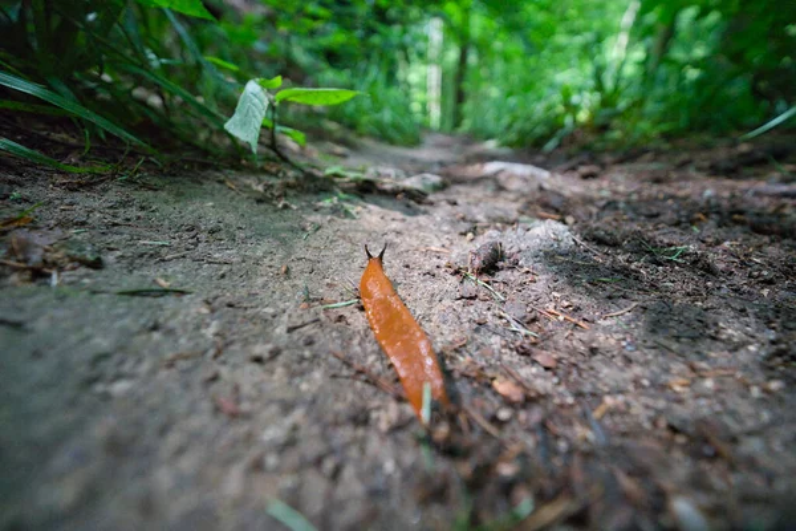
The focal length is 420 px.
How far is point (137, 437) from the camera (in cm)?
13.3
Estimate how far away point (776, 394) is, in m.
0.163
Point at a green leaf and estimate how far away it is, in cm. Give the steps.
Location: (175, 92)
Edges: (120, 64), (222, 118)
Apparent size = sqrt((222 - 120)^2 + (118 - 64)^2) = 115 px
True size ≈ 8.5 cm
Depth = focal length * true size / apparent size = 420 * 8.5 / 115 = 31.0 cm
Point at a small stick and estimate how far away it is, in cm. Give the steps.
Location: (370, 376)
Edges: (332, 351), (405, 398)
Apparent size = sqrt((405 - 332)^2 + (398 - 351)^2) = 87 px
True size ≈ 3.5 cm
Depth = focal length * true size / apparent size = 420 * 3.5 / 87 = 16.9 cm
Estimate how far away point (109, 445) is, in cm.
12.9
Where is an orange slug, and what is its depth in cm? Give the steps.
Location: (399, 335)
Edges: (365, 246), (443, 404)
Apparent size = sqrt((443 - 365)^2 + (404 - 246)^2) = 176 px
True size ≈ 8.0 cm
Depth = focal length * true size / apparent size = 420 * 8.0 / 176 = 19.1 cm
